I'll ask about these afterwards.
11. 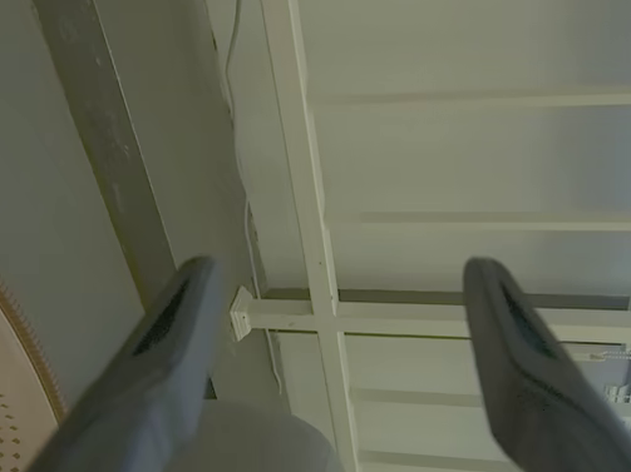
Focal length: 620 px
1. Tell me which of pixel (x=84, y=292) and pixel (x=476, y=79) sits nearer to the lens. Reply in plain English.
Between pixel (x=84, y=292) and pixel (x=476, y=79), the lens is nearest to pixel (x=84, y=292).
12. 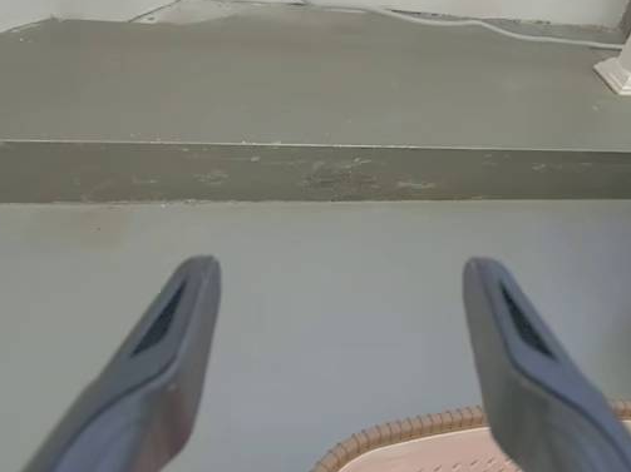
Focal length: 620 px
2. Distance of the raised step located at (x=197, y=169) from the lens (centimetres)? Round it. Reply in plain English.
The z-distance from the camera to the raised step located at (x=197, y=169) is 61 centimeters.
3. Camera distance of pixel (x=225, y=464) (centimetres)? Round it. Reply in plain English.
From the viewpoint of this photo, pixel (x=225, y=464) is 45 centimeters away.
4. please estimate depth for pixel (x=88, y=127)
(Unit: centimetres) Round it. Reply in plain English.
The distance between the lens and pixel (x=88, y=127) is 59 centimeters.
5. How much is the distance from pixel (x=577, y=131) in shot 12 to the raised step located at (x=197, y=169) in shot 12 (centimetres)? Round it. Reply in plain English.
The actual distance between pixel (x=577, y=131) in shot 12 and the raised step located at (x=197, y=169) in shot 12 is close to 43 centimeters.
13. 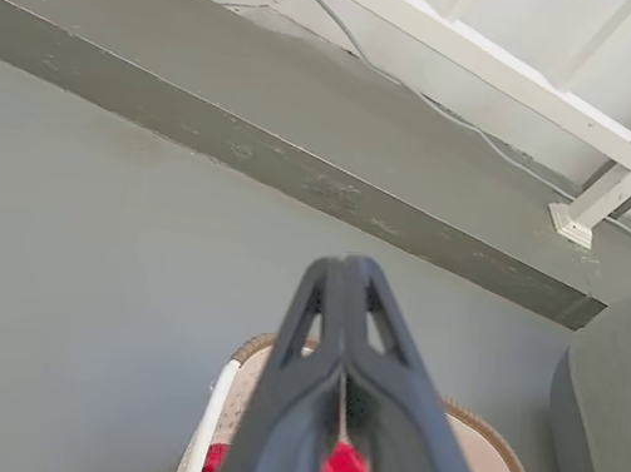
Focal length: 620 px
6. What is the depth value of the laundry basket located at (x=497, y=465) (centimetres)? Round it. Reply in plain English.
The depth at the laundry basket located at (x=497, y=465) is 52 centimeters.
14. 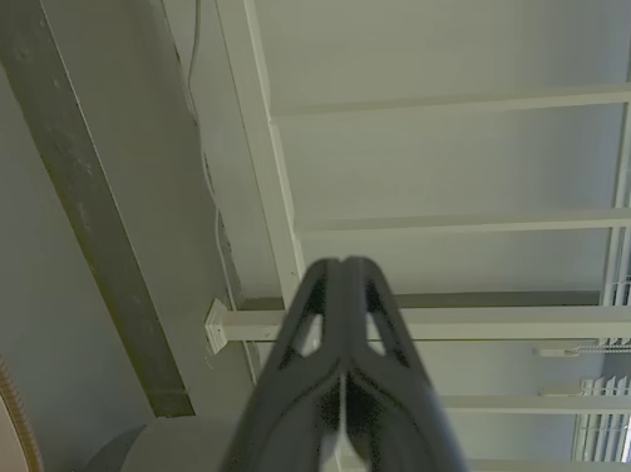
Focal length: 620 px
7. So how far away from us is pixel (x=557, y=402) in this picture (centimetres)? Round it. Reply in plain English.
Seen from the camera, pixel (x=557, y=402) lies at a depth of 112 centimeters.
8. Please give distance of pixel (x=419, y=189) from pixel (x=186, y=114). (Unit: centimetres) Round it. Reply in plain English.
The distance of pixel (x=419, y=189) from pixel (x=186, y=114) is about 40 centimeters.
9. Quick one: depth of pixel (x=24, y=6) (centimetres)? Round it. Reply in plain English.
Along the camera's viewing axis, pixel (x=24, y=6) is 65 centimeters out.
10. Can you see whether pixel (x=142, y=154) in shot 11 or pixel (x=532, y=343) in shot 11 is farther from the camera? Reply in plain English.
Of pixel (x=142, y=154) in shot 11 and pixel (x=532, y=343) in shot 11, the one with the larger depth is pixel (x=142, y=154) in shot 11.
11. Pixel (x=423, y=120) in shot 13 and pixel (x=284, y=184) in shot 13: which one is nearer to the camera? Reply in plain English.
The nearer to the camera, of pixel (x=423, y=120) in shot 13 and pixel (x=284, y=184) in shot 13, is pixel (x=284, y=184) in shot 13.
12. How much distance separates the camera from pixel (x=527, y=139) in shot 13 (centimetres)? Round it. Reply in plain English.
From the look of it, pixel (x=527, y=139) in shot 13 is 109 centimeters from the camera.
